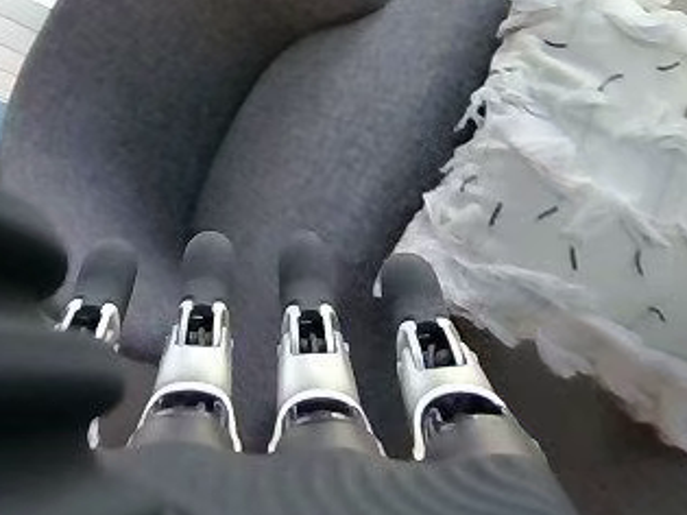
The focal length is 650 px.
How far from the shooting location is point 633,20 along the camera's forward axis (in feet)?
1.836

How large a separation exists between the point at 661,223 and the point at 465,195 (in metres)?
0.147

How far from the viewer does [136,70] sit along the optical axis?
3.234ft

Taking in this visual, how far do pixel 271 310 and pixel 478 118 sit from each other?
0.286 meters

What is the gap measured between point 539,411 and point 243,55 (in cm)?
64.6

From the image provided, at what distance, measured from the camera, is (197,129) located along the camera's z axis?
1.040m

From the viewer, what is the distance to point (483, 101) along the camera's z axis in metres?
0.608

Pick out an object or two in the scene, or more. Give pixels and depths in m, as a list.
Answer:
- cushion (653, 223): 0.561 m

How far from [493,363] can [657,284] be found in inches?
14.91

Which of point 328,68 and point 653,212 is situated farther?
point 328,68

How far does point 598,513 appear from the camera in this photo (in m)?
0.777

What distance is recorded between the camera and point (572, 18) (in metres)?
0.572

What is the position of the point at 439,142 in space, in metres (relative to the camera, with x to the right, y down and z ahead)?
(0.091, -0.111, 0.644)

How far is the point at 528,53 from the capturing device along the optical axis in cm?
58.8

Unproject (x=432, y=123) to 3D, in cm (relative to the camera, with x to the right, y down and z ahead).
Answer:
(8.6, -13.0, 64.1)

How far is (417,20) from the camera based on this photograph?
692mm
